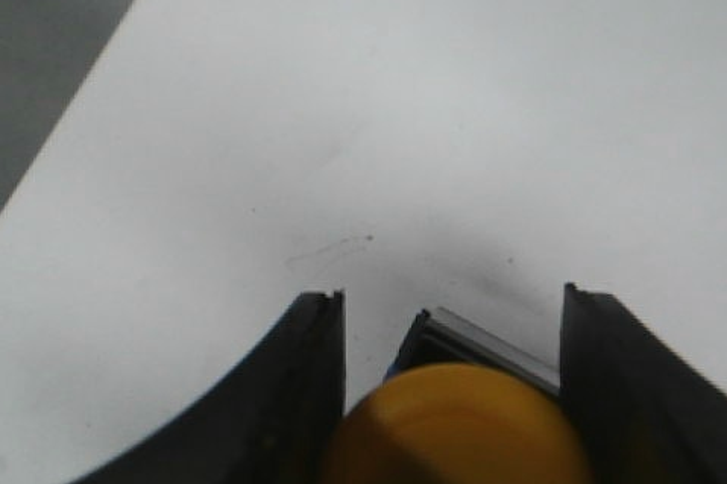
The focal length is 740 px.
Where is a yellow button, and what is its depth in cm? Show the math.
Position in the image: (459, 465)
Endpoints: (327, 466), (586, 466)
Apparent size = 586 - 327 = 259 px
Actual size ≈ 3.6 cm
Depth = focal length * actual size / apparent size = 740 * 3.6 / 259 = 10.3 cm
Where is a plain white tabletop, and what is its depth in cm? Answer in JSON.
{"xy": [572, 72], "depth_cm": 21.6}
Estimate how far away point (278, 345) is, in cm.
10.3
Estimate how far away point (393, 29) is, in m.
0.214
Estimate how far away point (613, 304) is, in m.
0.121
